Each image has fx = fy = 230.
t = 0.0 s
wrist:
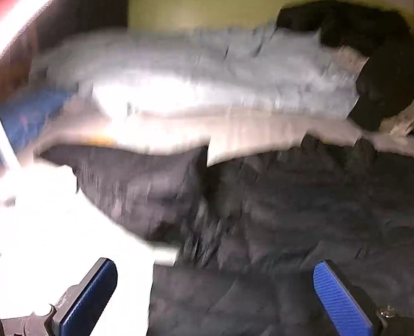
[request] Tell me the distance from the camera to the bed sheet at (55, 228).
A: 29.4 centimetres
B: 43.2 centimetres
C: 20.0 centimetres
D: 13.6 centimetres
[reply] A
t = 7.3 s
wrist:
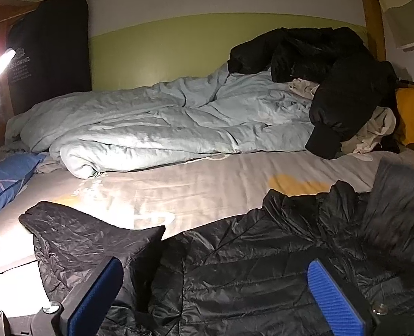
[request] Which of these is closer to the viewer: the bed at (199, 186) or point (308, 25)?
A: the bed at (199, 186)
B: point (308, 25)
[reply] A
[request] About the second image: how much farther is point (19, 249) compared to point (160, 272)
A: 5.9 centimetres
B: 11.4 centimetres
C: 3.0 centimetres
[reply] A
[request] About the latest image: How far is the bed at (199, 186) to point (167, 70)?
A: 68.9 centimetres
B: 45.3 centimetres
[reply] A
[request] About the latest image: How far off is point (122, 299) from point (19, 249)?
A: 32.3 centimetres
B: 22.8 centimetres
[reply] A
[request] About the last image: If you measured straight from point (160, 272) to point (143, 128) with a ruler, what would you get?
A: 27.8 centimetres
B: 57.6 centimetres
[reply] B
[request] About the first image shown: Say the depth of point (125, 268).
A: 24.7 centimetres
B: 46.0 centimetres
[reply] A
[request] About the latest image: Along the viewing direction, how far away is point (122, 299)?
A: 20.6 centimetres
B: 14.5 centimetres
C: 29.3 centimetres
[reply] A
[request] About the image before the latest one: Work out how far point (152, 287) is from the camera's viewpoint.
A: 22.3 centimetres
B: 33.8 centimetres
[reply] A
